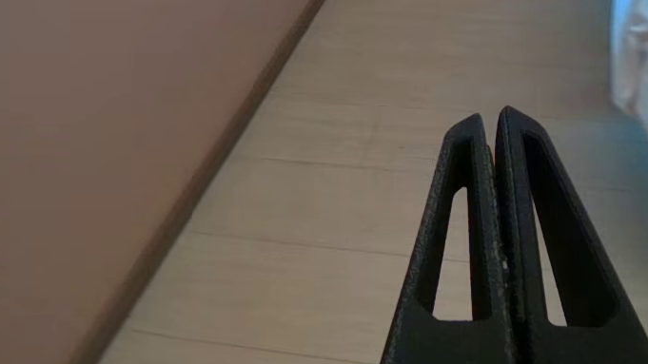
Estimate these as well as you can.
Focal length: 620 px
- Find the distance between the spot at pixel <293, 114> and the camera. Measure in metres. Return JSON.
- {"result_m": 1.33}
- Depth reading at the spot at pixel <500, 86>? Measure in metres. Return JSON.
- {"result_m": 1.32}
- Nearer to camera: the spot at pixel <267, 14>, or the spot at pixel <206, 129>? Return JSON.
- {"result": "spot at pixel <206, 129>"}
- Please tell me the depth of the spot at pixel <367, 127> as seen from the camera. Measure in metres. Return JSON.
- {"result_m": 1.27}
